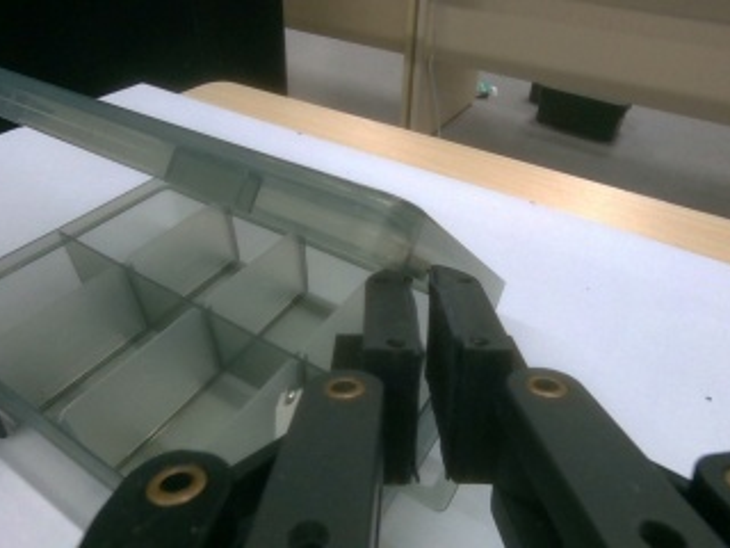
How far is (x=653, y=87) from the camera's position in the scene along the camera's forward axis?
1320 millimetres

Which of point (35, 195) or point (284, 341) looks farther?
point (35, 195)

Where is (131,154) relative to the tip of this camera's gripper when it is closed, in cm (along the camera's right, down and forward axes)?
(-7.3, -3.8, 2.0)

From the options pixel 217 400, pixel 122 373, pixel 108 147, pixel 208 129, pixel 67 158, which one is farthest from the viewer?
pixel 208 129

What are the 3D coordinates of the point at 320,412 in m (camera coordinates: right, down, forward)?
(-0.006, 0.018, 0.064)

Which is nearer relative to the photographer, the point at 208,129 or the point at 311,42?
the point at 208,129

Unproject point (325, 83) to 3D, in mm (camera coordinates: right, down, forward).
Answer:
(-179, -861, 2241)

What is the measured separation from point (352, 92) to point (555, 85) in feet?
3.220

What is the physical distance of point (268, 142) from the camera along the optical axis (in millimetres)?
400

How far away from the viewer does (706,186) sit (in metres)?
1.656

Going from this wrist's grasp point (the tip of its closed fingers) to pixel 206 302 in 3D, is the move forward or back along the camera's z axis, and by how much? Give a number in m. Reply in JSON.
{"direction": "forward", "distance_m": 0.088}

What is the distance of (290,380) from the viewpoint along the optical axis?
0.586 ft

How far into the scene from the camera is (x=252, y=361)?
203 mm

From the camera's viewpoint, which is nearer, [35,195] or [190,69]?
[35,195]

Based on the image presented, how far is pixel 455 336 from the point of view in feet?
0.255

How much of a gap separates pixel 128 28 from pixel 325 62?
1584mm

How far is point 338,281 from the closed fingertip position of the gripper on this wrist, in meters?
0.138

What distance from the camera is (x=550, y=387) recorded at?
0.070 meters

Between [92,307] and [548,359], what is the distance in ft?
0.686

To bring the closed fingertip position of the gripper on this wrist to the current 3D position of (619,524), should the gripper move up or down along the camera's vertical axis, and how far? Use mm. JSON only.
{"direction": "down", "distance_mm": 17}

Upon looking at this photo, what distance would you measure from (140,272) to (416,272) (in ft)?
0.541

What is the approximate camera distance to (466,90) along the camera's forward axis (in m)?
2.019

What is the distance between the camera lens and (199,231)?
0.253m

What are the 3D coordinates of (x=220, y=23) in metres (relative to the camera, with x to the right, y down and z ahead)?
(-0.334, -0.577, 1.145)

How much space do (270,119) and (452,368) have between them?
0.447 m

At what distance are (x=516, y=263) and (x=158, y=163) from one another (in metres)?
0.220

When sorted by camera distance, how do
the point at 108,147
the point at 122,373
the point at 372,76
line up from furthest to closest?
the point at 372,76, the point at 122,373, the point at 108,147
